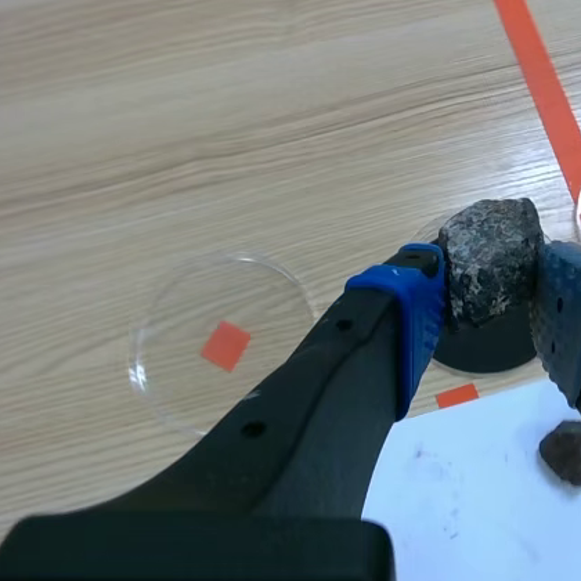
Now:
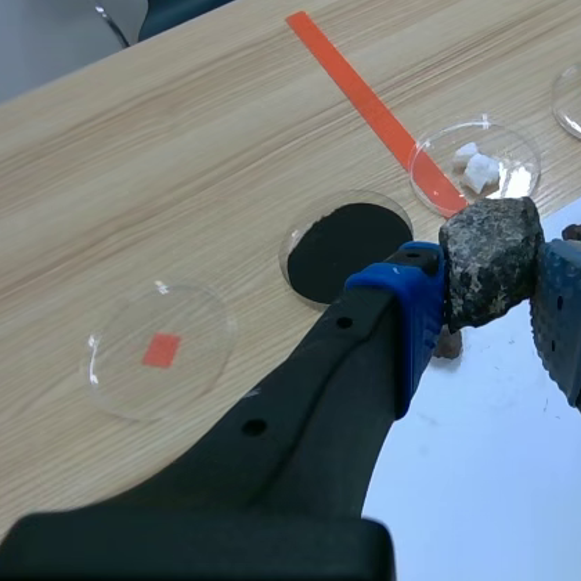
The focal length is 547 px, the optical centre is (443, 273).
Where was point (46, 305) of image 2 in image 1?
[98, 233]
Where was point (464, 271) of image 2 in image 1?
moved
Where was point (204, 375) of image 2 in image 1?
hidden
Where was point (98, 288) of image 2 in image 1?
[164, 231]
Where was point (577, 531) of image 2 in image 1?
out of view
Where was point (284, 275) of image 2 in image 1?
hidden
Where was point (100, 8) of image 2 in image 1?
out of view
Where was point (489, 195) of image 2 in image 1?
out of view
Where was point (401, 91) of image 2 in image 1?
out of view
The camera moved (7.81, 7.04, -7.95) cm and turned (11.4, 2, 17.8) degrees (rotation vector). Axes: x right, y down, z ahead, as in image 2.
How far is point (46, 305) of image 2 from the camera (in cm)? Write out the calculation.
Match in image 1: (98, 233)
Lens distortion: too large to triangulate
Depth by eye ~ 34.8 cm
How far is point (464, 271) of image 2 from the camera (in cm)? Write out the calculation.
Match in image 1: it moved, so can't triangulate
Depth by eye ~ 14.2 cm
